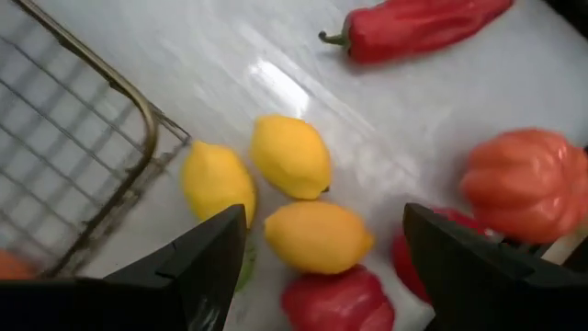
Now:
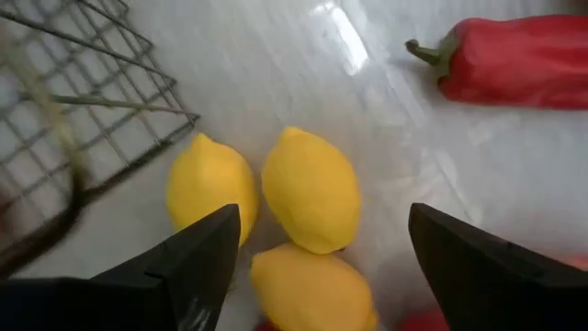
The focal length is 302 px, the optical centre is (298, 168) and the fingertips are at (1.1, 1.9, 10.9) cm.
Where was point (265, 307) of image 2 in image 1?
[287, 257]
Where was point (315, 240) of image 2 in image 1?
[306, 187]
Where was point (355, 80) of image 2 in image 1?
[296, 76]
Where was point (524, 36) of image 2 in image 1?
[389, 10]
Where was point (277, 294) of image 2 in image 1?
[292, 241]
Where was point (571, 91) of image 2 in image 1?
[431, 34]
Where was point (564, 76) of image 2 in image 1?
[423, 26]
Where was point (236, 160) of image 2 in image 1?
[229, 153]
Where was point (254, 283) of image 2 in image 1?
[272, 241]
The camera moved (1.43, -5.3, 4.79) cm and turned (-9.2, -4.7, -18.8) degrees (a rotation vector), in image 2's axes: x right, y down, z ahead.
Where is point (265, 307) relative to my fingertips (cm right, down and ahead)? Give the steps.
Same point in image 1: (287, 257)
Lens distortion: small
Corrected for the turn = (287, 257) rotated by (9.2, 4.7, 18.8) degrees = (292, 203)
Parallax in y = 203 - 307 = -104 px
Pixels from centre = 203 - 168 = 35 px
Depth = (focal length · move down - pixels from centre · move ahead) / parallax = (302 · (-5.3) - 35 · 4.79) / (-104) = (-1600.6 - 167.65) / (-104) = -1768.25 / (-104) = 17.0 cm
Right of the camera = (x - centre x) · depth / focal length = (265 - 298) · 17.0 / 302 = -1.9 cm
Down from the camera = (y - centre y) · depth / focal length = (307 - 168) · 17.0 / 302 = 7.8 cm
From the fingertips = (right, down, depth) - fingertips = (-1.9, 7.8, 17.0) - (1.1, 1.9, 10.9) = (-3.0, 5.9, 6.1) cm
Between the fingers? no
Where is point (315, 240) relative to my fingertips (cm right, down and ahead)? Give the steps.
Same point in image 1: (306, 187)
Lens distortion: small
Corrected for the turn = (306, 187) rotated by (9.2, 4.7, 18.8) degrees = (332, 145)
Parallax in y = 145 - 240 = -95 px
Pixels from centre = 145 - 168 = -23 px
Depth = (focal length · move down - pixels from centre · move ahead) / parallax = (302 · (-5.3) - (-23) · 4.79) / (-95) = (-1600.6 - (-110.17)) / (-95) = -1490.43 / (-95) = 15.7 cm
Right of the camera = (x - centre x) · depth / focal length = (315 - 298) · 15.7 / 302 = 0.9 cm
Down from the camera = (y - centre y) · depth / focal length = (240 - 168) · 15.7 / 302 = 3.7 cm
From the fingertips = (right, down, depth) - fingertips = (0.9, 3.7, 15.7) - (1.1, 1.9, 10.9) = (-0.2, 1.8, 4.8) cm
Between the fingers? no
